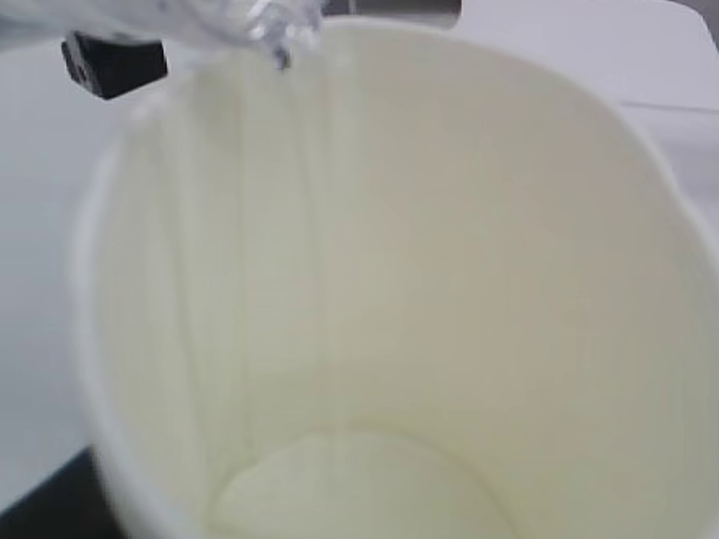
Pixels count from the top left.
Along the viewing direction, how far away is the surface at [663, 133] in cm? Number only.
36.5
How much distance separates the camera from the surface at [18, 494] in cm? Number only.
21.0
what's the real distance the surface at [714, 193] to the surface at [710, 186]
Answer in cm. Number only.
0.4
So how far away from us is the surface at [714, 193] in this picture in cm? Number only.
32.9
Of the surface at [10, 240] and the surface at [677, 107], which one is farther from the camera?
surface at [677, 107]
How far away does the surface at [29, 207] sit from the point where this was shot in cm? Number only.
30.7
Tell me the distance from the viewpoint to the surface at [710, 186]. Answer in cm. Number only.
33.2
